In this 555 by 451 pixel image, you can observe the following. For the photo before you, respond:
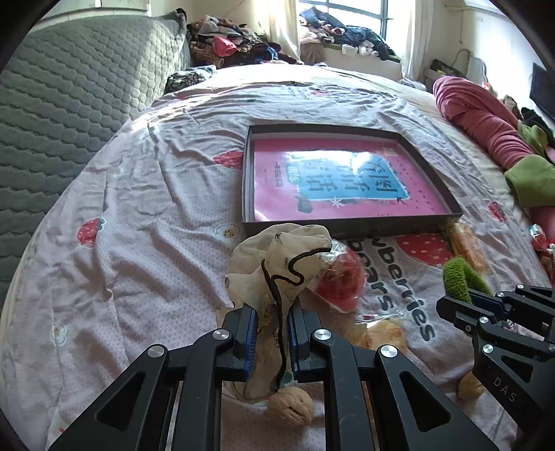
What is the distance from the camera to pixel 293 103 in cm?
47.3

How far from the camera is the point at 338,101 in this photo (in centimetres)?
50.9

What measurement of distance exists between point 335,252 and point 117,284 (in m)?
0.225

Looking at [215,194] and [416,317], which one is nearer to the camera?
[416,317]

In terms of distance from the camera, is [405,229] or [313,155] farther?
[313,155]

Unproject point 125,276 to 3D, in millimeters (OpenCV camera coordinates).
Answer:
(-164, 42, 192)

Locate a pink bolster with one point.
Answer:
[486, 121]

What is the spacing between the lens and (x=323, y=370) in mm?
66

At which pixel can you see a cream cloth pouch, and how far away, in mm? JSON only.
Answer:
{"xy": [277, 256], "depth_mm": 106}

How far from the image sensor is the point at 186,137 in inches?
15.08

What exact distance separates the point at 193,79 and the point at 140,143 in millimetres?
752

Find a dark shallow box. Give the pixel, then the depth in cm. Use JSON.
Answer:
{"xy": [347, 227], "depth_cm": 22.1}

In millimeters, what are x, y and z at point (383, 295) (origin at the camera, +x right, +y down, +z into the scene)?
(109, 58, 190)

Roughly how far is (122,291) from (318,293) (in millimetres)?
198

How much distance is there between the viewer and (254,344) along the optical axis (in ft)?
0.270

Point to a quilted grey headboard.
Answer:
(69,97)

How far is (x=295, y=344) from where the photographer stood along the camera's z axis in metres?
0.078

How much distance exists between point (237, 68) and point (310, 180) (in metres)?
1.371

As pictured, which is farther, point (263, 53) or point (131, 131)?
point (263, 53)

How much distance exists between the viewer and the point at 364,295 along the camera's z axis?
0.629 ft

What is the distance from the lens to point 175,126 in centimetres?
42.1
